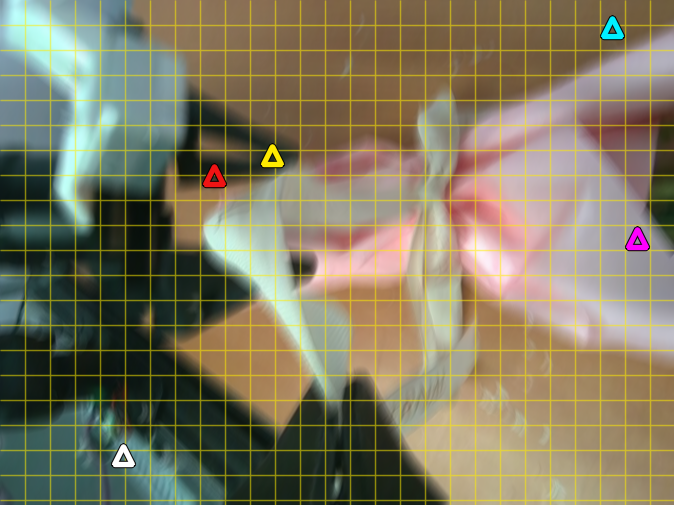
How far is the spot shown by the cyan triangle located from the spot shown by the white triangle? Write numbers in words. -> Sixty centimetres.
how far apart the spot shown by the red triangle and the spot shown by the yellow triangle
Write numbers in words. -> Four centimetres.
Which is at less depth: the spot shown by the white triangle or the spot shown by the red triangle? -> The spot shown by the red triangle.
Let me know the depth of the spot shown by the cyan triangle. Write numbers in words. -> Twenty-five centimetres.
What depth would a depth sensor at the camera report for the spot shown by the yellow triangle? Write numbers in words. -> Twenty-four centimetres.
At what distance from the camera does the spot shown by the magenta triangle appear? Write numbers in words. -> Seventeen centimetres.
